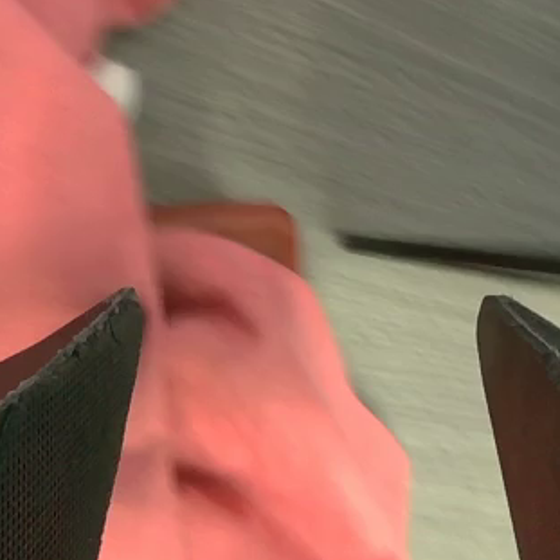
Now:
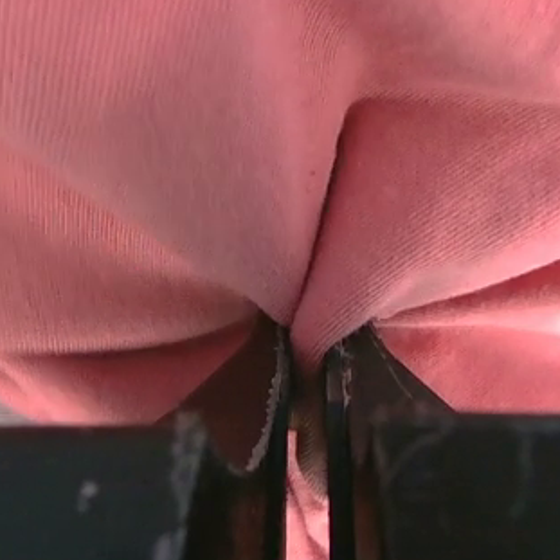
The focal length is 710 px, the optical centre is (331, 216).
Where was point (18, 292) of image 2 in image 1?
out of view
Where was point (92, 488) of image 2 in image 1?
on the gripper
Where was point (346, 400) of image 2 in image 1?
on the gripper
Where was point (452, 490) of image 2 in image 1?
on the gripper
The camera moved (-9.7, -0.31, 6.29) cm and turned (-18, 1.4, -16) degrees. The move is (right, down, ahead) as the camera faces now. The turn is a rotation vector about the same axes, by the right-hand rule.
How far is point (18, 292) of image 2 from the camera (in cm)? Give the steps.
Same point in image 1: out of view, so can't triangulate
Estimated depth ≈ 12.3 cm
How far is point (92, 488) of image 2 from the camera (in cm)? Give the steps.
Same point in image 1: it moves with the camera, so can't triangulate
Estimated depth ≈ 3.2 cm
